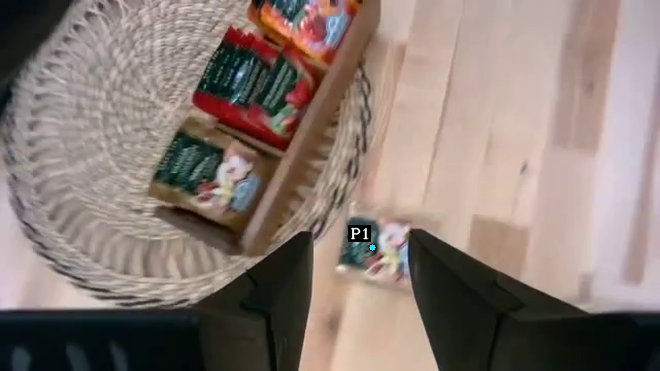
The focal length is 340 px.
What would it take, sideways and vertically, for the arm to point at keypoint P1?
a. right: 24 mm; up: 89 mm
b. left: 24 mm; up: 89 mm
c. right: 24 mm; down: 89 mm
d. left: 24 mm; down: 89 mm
c.

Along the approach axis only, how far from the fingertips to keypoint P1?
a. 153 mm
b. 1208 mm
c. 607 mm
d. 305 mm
a.

